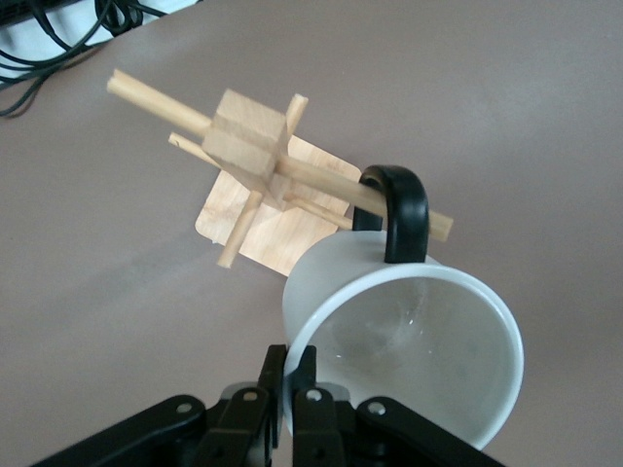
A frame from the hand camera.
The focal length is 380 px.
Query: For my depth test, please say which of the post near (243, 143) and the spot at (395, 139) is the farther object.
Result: the spot at (395, 139)
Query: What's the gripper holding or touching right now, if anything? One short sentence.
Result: The gripper is gripping the rim of a white mug.
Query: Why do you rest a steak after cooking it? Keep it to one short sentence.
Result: Resting helps the meat keep its juices when you cut it.
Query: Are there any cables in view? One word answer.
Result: Yes
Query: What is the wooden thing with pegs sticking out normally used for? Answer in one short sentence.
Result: It looks like a mug tree, which is used for hanging mugs by their handles.
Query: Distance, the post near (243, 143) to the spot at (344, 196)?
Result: around 49 mm
